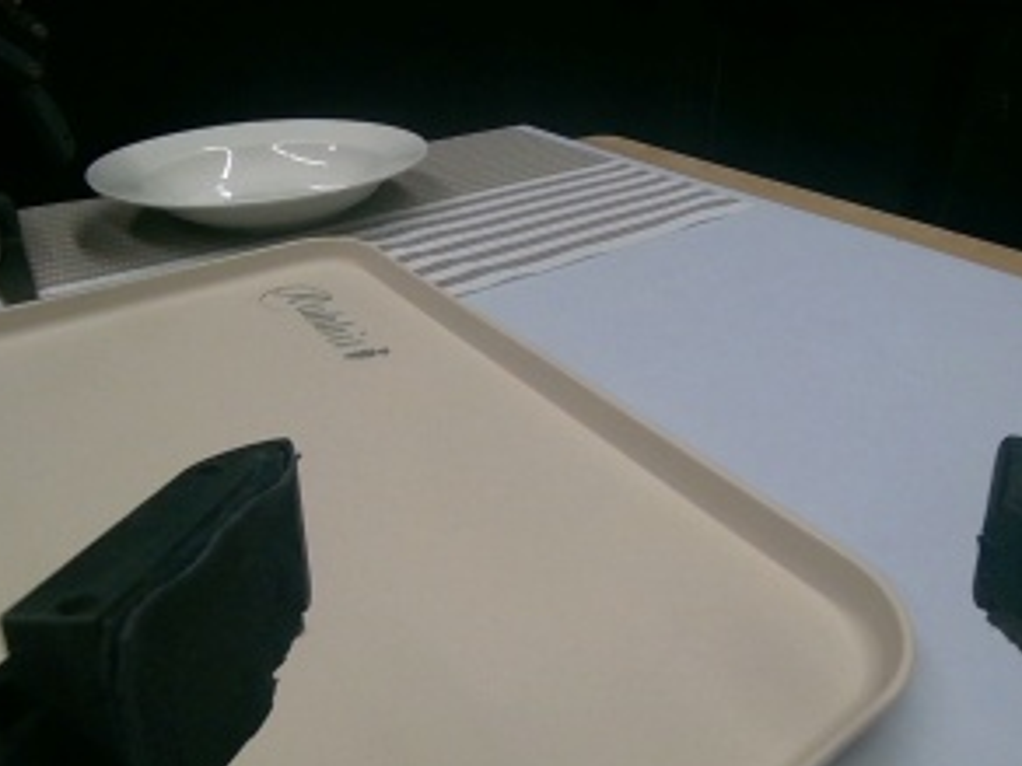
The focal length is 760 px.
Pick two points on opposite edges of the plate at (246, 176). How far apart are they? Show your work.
True size ≈ 19.2 cm
Opposite edges: (97, 190), (418, 161)
Apparent size = √((418 − 97)² + (190 − 161)²) = 322 px
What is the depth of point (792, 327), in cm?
37.2
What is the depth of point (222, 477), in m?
0.08
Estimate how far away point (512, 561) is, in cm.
23.4
